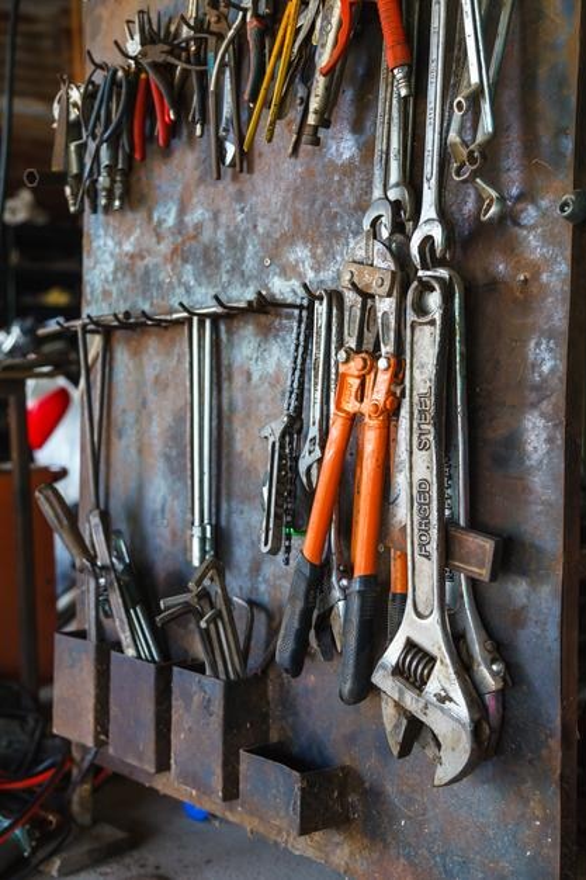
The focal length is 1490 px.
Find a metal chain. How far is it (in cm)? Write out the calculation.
Pixel: (294, 422)
Endpoints: (283, 563), (311, 301)
Apparent size = √((311 - 283)² + (563 - 301)²) = 263 px
Actual size ≈ 26.6 cm
Distance from the camera = focal length · actual size / apparent size = 1490 · 26.6 / 263 = 150.7 cm
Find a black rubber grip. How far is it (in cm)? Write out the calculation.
Pixel: (359, 638)
Endpoints: (352, 704), (364, 575)
Apparent size = √((364 - 352)² + (704 - 575)²) = 130 px
Actual size ≈ 12.1 cm
Distance from the camera = focal length · actual size / apparent size = 1490 · 12.1 / 130 = 138.7 cm
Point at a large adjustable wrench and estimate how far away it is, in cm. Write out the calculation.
Pixel: (427, 619)
Endpoints: (419, 281), (440, 783)
Apparent size = √((440 - 419)² + (783 - 281)²) = 502 px
Actual size ≈ 45.3 cm
Distance from the camera = focal length · actual size / apparent size = 1490 · 45.3 / 502 = 134.5 cm
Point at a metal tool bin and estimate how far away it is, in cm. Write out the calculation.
Pixel: (82, 689)
Endpoints: (77, 633), (85, 744)
Apparent size = √((85 - 77)² + (744 - 633)²) = 111 px
Actual size ≈ 12.8 cm
Distance from the camera = focal length · actual size / apparent size = 1490 · 12.8 / 111 = 171.8 cm
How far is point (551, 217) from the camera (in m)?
1.310
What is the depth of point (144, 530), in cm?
176.6
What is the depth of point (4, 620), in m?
2.242
